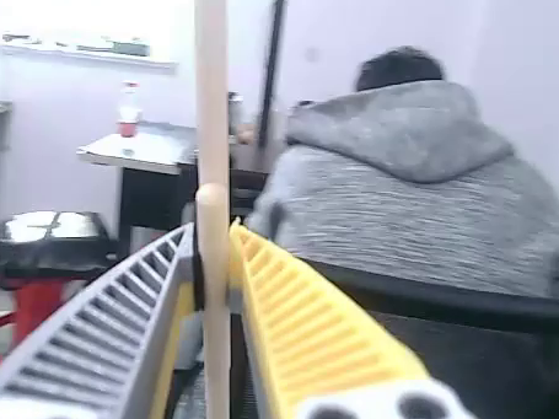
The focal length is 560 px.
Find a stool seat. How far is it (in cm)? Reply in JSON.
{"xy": [39, 245], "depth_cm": 150.2}
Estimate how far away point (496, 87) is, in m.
1.810
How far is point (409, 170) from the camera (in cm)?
78.2
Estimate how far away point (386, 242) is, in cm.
72.6
